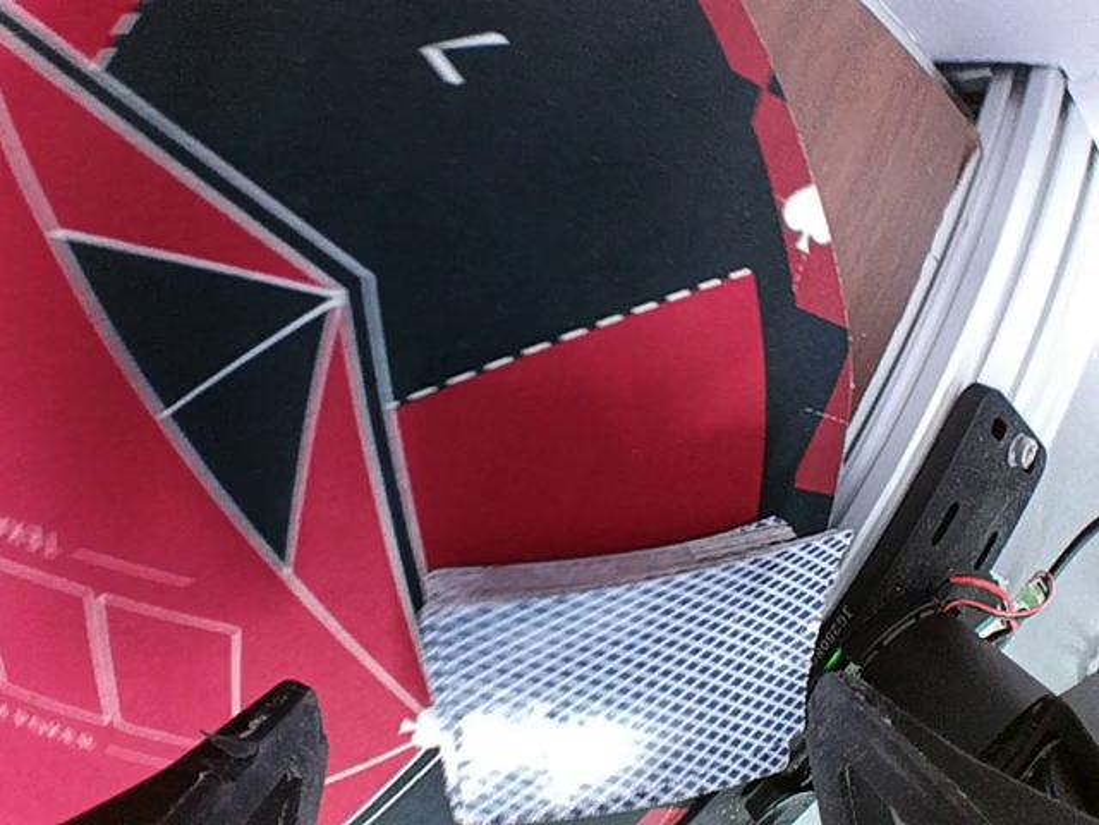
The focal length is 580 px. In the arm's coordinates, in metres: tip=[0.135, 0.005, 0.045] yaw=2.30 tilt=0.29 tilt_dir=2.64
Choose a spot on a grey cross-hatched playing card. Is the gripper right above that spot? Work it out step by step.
Grey cross-hatched playing card: at (577, 678)
Going straight down, the gripper lands at: (551, 685)
Error right in the picture ≈ 0.005 m
Error up in the picture ≈ 0.000 m
Picture right, in the arm's axes = (cos(yaw), sin(yaw)) = (cos(2.30), sin(2.30)) = (-0.666, 0.746)
Picture up, in the arm's axes = (-sin(yaw), cos(yaw)) = (-0.746, -0.666)
Move = error right * picture right + error up * picture up = 0.005 * (-0.666, 0.746) + 0.000 * (-0.746, -0.666) = (-0.003, 0.004) m
Target = tip + move = (0.135, 0.005) + (-0.003, 0.004) = (0.132, 0.009) m
Length of the move = sqrt((-0.003)^2 + 0.004^2) = 0.005 m
Lined up (within 0.02 m)? 0.005 < 0.02, so yes
